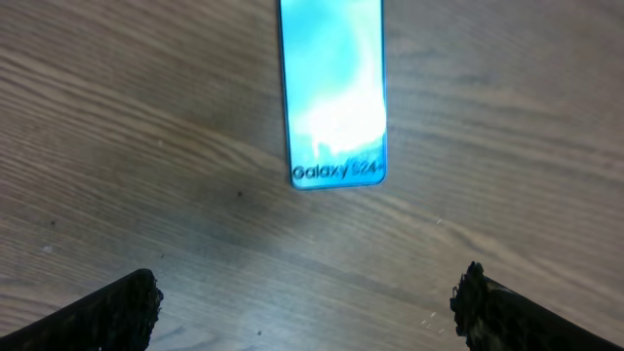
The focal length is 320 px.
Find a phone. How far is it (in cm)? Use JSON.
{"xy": [330, 28], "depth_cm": 22.5}
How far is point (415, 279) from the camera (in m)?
0.278
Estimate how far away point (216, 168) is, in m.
0.243
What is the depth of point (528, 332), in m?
0.068
